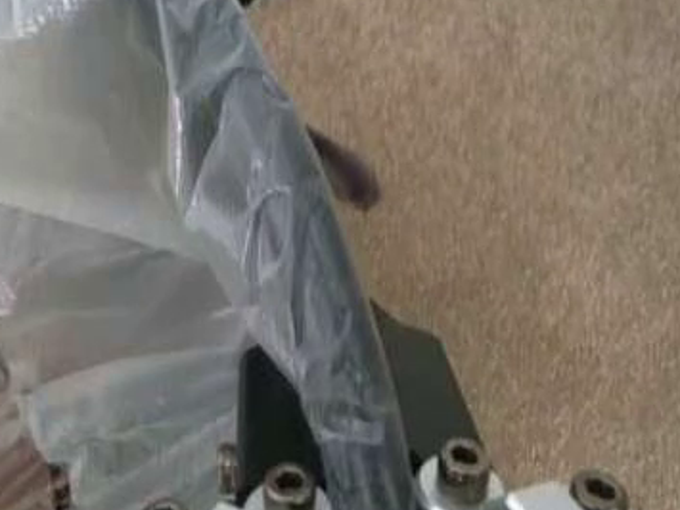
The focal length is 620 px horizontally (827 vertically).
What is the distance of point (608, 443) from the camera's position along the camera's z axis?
1.197ft

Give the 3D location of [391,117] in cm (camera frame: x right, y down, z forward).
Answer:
(3.5, -7.2, 45.6)

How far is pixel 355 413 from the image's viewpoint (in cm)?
9.4

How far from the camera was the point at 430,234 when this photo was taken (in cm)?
42.7

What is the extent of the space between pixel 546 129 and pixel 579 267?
7.1 cm

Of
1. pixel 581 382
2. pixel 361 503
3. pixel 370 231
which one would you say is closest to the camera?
pixel 361 503

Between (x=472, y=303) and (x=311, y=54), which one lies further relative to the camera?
(x=311, y=54)

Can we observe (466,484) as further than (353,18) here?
No

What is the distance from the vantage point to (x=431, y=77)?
45.4cm

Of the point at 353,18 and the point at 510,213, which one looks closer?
the point at 510,213

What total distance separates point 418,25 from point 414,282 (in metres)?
0.143

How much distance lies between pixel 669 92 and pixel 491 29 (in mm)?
112

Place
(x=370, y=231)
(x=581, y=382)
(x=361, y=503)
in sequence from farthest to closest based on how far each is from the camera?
(x=370, y=231) > (x=581, y=382) > (x=361, y=503)

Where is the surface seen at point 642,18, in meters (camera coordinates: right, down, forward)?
(0.184, -0.108, 0.418)

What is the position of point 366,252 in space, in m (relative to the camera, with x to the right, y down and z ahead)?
(0.017, -0.001, 0.438)

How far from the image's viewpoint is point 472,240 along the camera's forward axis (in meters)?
0.417

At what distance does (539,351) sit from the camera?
38.8cm

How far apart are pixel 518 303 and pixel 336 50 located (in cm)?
19.7

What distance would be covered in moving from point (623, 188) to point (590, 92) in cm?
5.1

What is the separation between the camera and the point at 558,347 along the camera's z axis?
0.385 metres

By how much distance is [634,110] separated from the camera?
40.5 centimetres

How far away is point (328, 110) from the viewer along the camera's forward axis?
0.474 m

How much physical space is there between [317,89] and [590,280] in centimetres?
21.7
